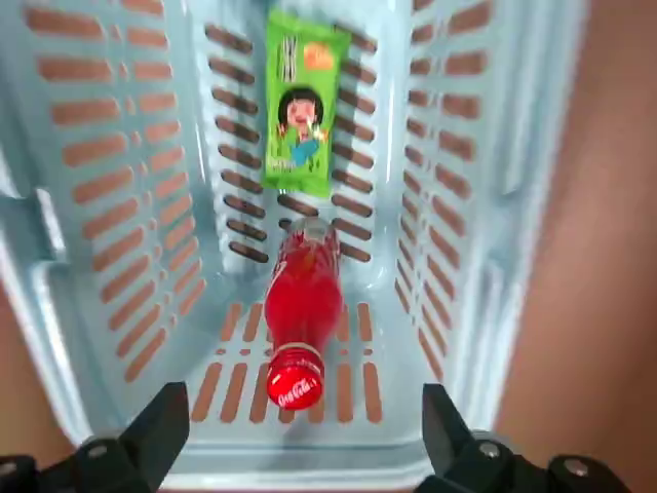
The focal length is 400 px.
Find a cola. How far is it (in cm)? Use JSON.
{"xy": [300, 309], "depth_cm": 23.3}
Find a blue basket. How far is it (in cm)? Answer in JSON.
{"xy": [93, 204], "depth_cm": 20.9}
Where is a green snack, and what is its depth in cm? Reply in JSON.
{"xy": [300, 103], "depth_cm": 28.3}
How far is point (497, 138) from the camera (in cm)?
16.6
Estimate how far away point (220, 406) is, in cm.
26.6
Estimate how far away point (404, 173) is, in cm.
30.7
